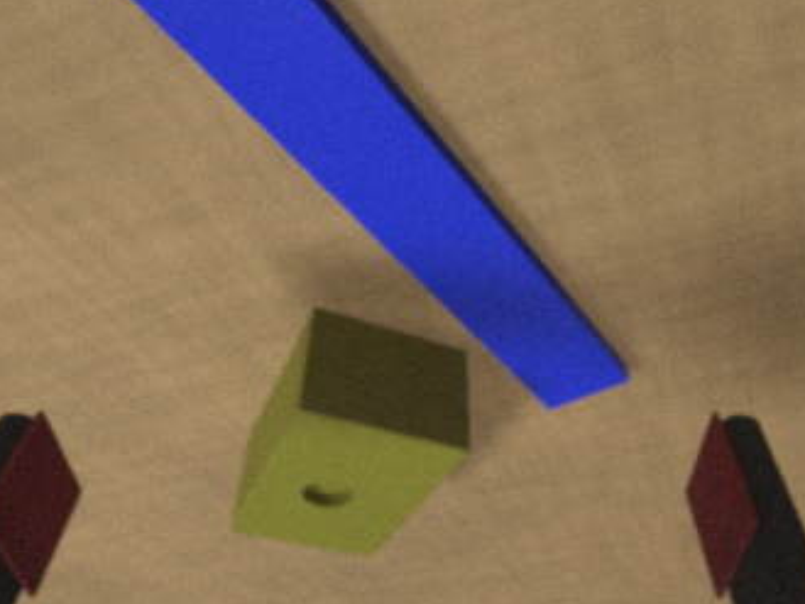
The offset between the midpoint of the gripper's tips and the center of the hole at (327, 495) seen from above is 6 cm.
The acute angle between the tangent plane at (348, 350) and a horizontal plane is 90°.
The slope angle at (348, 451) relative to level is 0°.
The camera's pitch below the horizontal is 42°.
